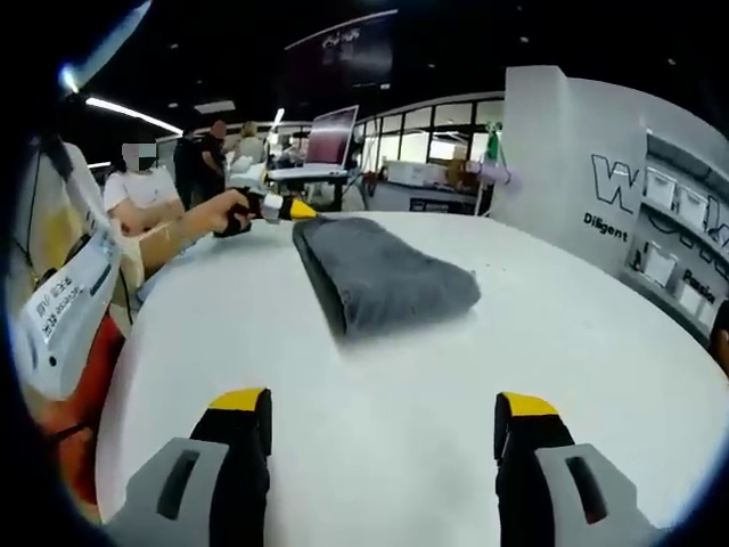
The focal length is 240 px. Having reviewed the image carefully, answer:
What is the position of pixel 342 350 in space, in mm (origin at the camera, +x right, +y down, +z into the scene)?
(-33, 60, 211)

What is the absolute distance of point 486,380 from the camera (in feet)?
0.618

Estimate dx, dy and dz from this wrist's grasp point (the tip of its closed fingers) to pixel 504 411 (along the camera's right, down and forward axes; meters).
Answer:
(0.042, -0.001, -0.046)

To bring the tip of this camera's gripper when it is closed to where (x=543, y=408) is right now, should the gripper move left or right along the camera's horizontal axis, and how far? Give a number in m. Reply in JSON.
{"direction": "right", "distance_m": 0.059}

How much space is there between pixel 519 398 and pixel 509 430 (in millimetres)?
23

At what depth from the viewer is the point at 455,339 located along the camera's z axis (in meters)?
0.238

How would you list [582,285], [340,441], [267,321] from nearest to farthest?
[340,441] → [267,321] → [582,285]

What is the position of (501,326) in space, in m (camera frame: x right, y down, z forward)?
(0.151, 0.052, 0.265)

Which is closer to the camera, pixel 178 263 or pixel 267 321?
pixel 267 321

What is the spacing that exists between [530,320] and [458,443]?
220mm

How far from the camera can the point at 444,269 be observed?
0.927 feet

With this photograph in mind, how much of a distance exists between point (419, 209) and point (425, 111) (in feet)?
10.515

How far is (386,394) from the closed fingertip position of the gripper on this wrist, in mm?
53

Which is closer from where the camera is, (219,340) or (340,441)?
(340,441)

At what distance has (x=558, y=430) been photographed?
0.204 feet

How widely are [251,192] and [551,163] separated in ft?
8.987

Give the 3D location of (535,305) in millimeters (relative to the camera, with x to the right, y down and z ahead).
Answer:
(247, 34, 319)

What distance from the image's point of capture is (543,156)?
72.76 inches

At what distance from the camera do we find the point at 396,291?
0.233 metres

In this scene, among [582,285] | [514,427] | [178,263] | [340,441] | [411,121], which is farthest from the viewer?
[411,121]

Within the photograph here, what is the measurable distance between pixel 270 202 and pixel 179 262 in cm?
21.0

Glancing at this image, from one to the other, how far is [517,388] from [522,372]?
25 mm

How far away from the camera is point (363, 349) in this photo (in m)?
0.216

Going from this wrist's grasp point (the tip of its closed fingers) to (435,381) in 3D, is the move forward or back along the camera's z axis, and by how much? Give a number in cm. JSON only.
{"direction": "forward", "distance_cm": 5.9}

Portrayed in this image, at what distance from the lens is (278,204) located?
1.272 ft

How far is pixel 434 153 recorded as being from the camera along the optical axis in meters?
3.998

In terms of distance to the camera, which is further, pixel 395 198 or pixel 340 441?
pixel 395 198
